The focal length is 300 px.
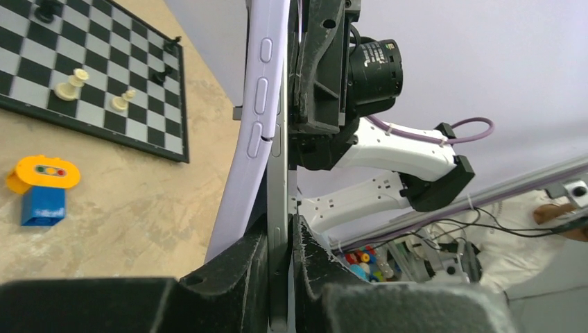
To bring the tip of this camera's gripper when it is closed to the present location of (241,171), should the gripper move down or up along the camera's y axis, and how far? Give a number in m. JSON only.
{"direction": "up", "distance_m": 0.024}

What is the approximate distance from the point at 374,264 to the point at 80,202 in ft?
3.027

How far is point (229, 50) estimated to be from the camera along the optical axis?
0.778 m

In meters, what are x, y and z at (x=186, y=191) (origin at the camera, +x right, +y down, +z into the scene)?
(-0.213, 0.042, 0.562)

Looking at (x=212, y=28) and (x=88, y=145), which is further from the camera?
(x=212, y=28)

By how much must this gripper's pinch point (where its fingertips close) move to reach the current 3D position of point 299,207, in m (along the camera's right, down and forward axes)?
(0.009, 0.048, 0.421)

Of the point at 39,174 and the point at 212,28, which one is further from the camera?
the point at 212,28

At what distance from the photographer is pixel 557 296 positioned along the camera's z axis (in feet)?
8.387

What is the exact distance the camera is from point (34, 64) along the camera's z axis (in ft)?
1.326

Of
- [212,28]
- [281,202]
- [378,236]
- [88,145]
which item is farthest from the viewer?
[378,236]

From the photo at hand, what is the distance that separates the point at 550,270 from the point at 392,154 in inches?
120.08

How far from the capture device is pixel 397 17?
0.664m

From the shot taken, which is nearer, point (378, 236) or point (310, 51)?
point (310, 51)

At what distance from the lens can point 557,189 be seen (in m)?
0.687

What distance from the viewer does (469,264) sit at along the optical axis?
706 millimetres

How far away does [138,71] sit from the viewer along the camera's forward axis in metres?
0.554

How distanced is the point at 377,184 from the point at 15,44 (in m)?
0.566

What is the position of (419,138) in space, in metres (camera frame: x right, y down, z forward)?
(0.165, -0.042, 0.406)

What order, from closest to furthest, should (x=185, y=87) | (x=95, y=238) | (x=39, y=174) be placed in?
(x=39, y=174) < (x=95, y=238) < (x=185, y=87)

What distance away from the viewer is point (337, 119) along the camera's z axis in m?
0.190

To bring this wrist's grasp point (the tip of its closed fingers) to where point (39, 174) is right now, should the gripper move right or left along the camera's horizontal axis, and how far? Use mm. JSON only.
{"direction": "left", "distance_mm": 298}

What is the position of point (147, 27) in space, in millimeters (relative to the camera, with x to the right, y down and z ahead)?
(-321, -300, 626)

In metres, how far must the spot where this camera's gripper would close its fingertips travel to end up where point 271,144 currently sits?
0.059

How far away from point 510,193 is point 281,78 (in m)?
0.818

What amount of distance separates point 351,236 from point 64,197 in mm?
741

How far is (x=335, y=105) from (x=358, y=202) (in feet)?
1.167

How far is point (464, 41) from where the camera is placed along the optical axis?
651 mm
